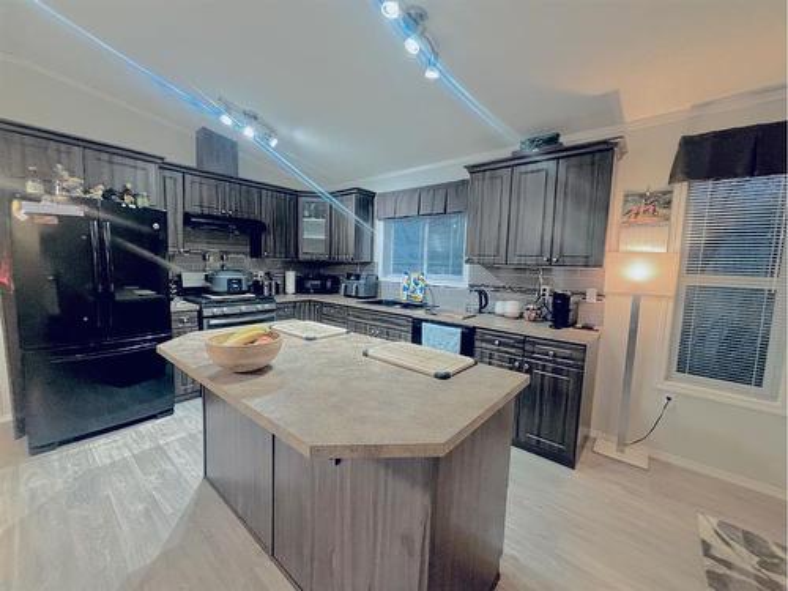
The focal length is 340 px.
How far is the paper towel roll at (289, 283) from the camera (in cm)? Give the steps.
Endpoints: (290, 270), (290, 294)
True span ≈ 33.4 cm
Span in pixels = 294 - 270 = 24 px
Depth = focal length * true span / span in pixels = 340 * 33.4 / 24 = 473.2 cm
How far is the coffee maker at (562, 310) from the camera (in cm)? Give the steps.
Endpoints: (563, 291), (563, 328)
True span ≈ 30.3 cm
Span in pixels = 328 - 291 = 37 px
Depth = focal length * true span / span in pixels = 340 * 30.3 / 37 = 278.4 cm
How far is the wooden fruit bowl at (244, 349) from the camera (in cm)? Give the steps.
Endpoints: (206, 349), (282, 345)
True span ≈ 30.6 cm
Span in pixels = sqrt((282 - 206)^2 + (349 - 345)^2) = 76 px
Depth = focal length * true span / span in pixels = 340 * 30.6 / 76 = 136.9 cm
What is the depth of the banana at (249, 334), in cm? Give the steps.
Endpoints: (223, 344), (270, 327)
True span ≈ 21.8 cm
Span in pixels = sqrt((270 - 223)^2 + (344 - 327)^2) = 50 px
Depth = focal length * true span / span in pixels = 340 * 21.8 / 50 = 148.2 cm
